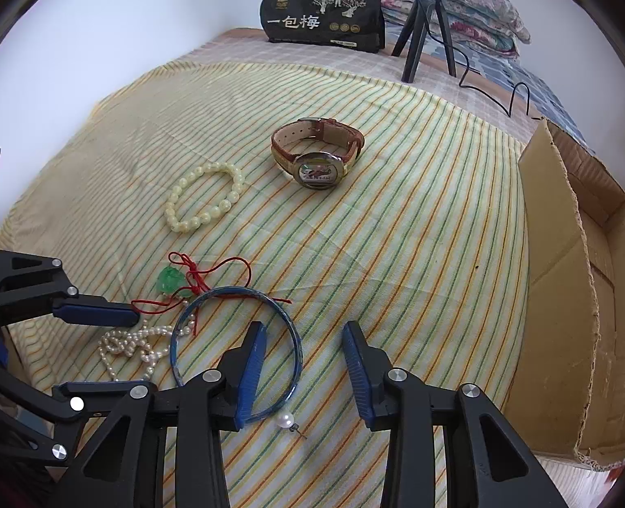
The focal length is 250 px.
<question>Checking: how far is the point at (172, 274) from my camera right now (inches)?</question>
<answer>5.2in.</answer>
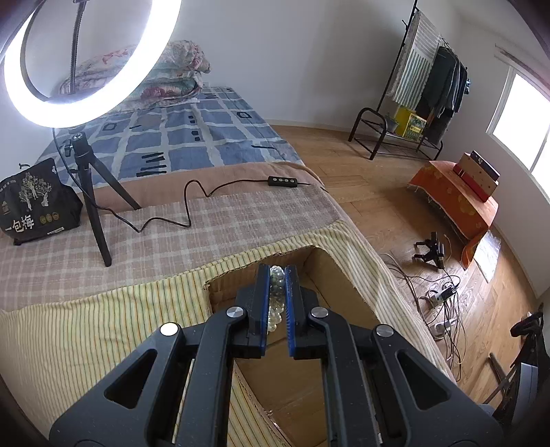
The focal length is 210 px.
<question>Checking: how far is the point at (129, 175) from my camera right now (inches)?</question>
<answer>16.5in.</answer>
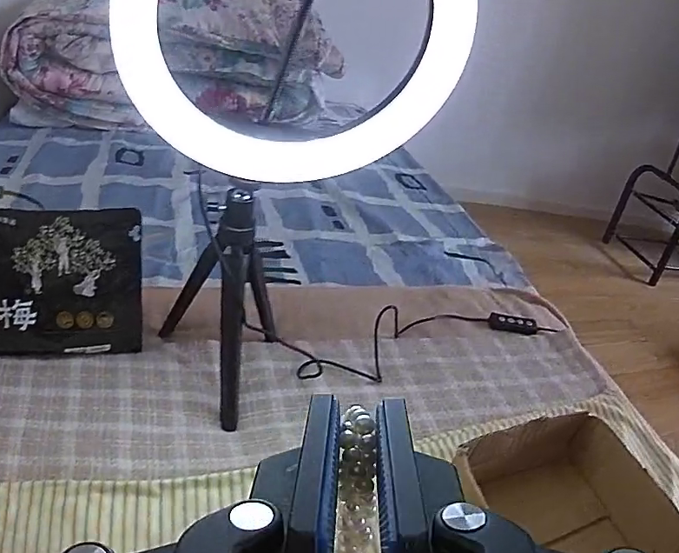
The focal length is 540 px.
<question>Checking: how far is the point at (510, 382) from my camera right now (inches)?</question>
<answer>22.8in.</answer>
